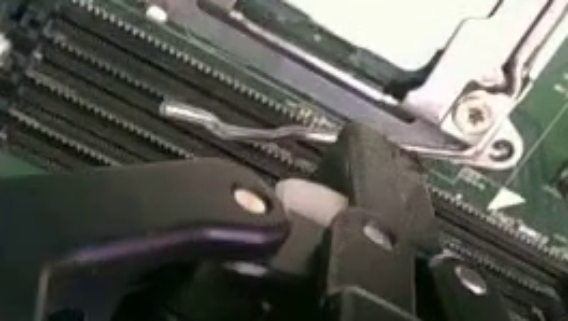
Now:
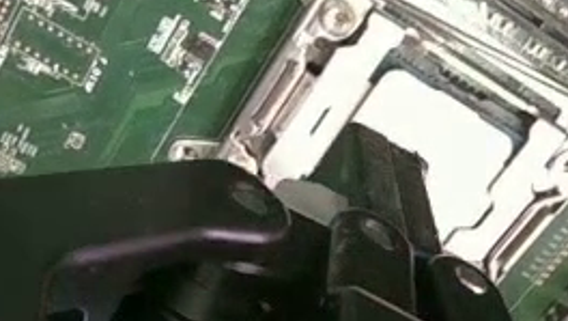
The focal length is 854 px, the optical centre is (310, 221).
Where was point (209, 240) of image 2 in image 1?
on the gripper
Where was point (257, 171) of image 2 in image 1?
out of view
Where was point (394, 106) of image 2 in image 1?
out of view
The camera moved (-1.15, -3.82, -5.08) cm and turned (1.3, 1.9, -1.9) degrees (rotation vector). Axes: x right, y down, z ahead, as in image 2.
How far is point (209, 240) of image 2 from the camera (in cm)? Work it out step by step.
Same point in image 1: it moves with the camera, so can't triangulate
Depth by eye ≈ 10.3 cm
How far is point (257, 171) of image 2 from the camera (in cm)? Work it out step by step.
Same point in image 1: out of view, so can't triangulate
Depth by eye ≈ 21.7 cm
